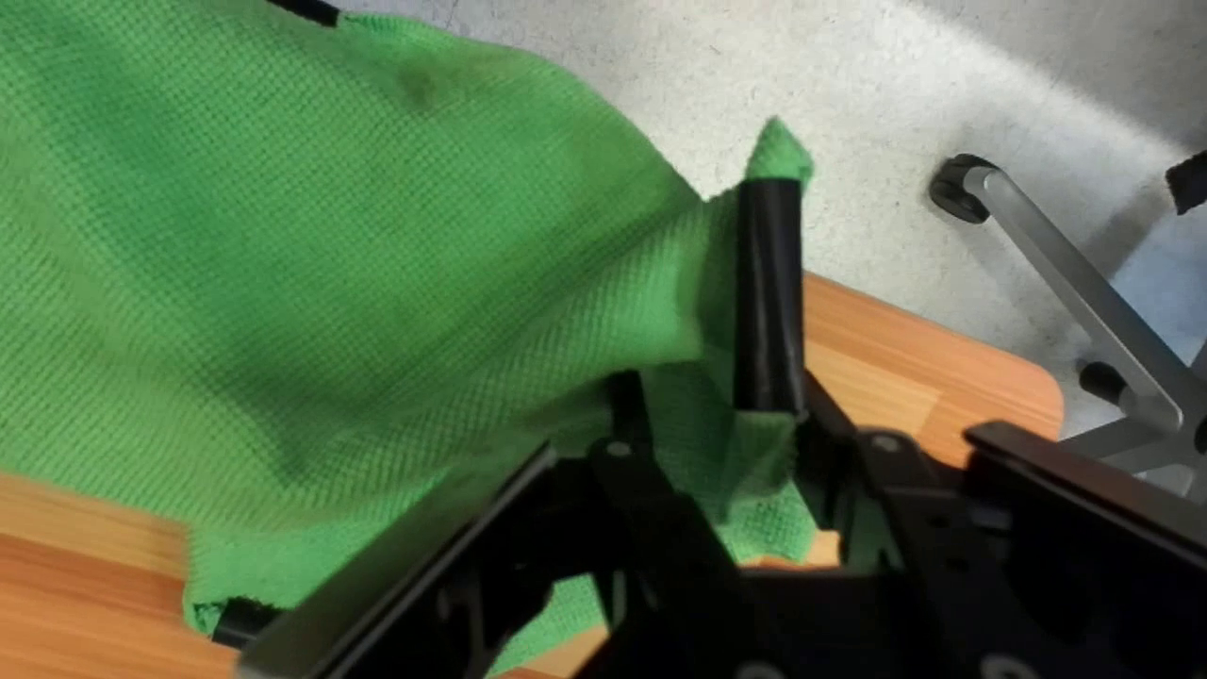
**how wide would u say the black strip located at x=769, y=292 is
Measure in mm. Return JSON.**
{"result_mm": 13}

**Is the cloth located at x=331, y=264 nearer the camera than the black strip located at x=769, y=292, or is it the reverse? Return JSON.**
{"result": "black strip"}

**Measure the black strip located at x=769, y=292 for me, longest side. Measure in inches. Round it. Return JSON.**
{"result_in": 2}

